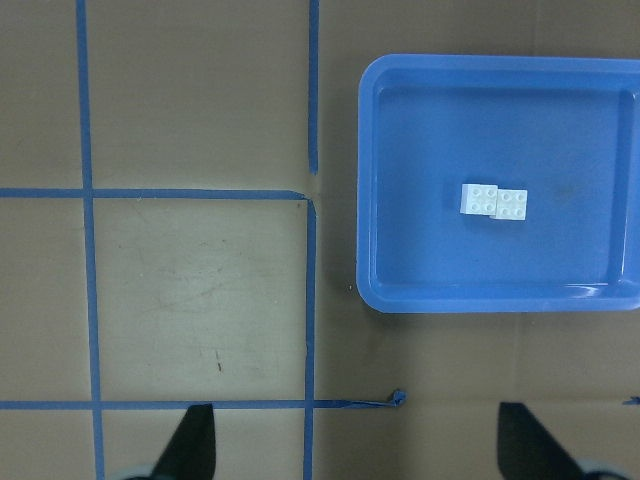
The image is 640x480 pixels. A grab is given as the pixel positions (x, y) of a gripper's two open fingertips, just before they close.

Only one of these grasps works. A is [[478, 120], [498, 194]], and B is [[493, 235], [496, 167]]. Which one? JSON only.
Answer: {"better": "B", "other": "finger_hits_object"}

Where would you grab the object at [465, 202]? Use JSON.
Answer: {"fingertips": [[486, 226], [493, 176]]}

